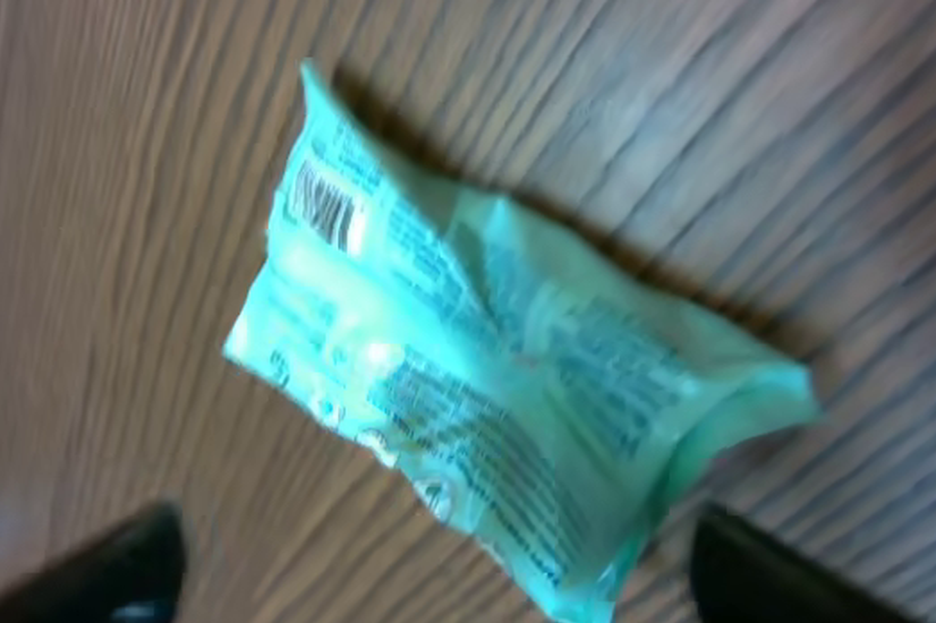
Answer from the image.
**How much more must the gripper move forward for its fingers to be level with the teal packet?**
About 1.0 in

**Relative to the gripper, how far over to the left or right is the teal packet?**
Right 0.8 in

**how far forward must the claw go to be level with the small barcode**
About 2.1 in

**Tell me which way, left or right, the TCP should go for the small barcode.**
Left

